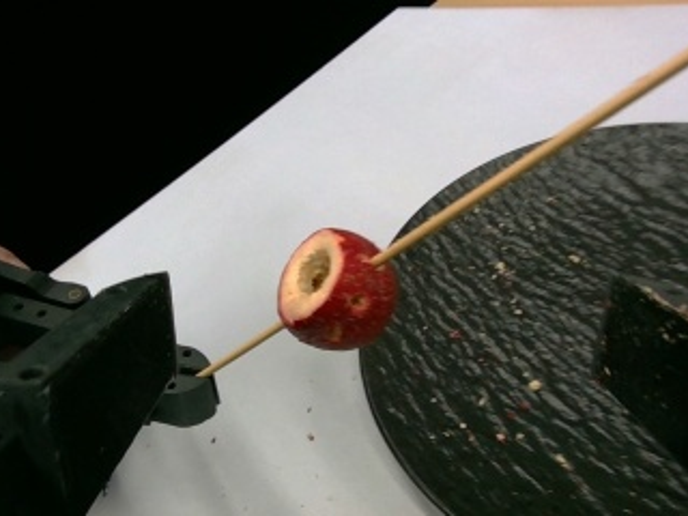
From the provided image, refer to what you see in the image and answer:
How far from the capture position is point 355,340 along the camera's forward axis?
11.4 cm

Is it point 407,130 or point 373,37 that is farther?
point 373,37

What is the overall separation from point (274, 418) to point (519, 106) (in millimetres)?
258

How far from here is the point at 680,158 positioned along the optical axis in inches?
8.41

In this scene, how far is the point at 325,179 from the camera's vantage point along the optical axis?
1.190ft

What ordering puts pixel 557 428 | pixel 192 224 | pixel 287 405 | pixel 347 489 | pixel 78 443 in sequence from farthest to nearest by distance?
pixel 192 224 > pixel 287 405 > pixel 347 489 > pixel 557 428 > pixel 78 443

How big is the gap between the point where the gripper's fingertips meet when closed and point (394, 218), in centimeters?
19.3

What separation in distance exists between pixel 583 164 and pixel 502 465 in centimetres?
15.6

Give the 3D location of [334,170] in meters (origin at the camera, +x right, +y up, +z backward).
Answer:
(-0.008, 0.068, -0.365)

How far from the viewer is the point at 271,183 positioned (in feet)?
1.287

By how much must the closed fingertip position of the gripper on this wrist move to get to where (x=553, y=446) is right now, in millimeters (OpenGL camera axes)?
(65, -60, -52)

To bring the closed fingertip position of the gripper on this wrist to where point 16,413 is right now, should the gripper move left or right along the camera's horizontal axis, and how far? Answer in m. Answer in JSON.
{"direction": "left", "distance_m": 0.049}

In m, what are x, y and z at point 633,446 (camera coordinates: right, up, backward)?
(0.096, -0.062, -0.154)

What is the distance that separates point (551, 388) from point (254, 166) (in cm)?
32.2

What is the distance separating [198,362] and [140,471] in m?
0.110

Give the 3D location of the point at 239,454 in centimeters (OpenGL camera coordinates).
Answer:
(-5.2, -9.7, -23.0)

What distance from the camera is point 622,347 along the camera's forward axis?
3.28 inches

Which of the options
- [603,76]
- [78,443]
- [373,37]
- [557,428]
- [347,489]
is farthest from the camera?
[373,37]

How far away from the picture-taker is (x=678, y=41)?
0.299 meters

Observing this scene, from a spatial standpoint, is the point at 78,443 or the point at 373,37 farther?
the point at 373,37

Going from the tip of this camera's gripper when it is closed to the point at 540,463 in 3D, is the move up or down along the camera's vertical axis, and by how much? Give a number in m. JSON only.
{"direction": "down", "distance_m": 0.065}

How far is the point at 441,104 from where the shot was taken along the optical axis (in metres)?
0.363

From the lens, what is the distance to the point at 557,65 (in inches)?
13.22

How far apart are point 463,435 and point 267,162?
1.018 ft

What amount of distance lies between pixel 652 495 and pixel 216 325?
24.2cm

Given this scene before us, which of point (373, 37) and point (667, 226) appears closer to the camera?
point (667, 226)

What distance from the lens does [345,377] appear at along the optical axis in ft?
0.769
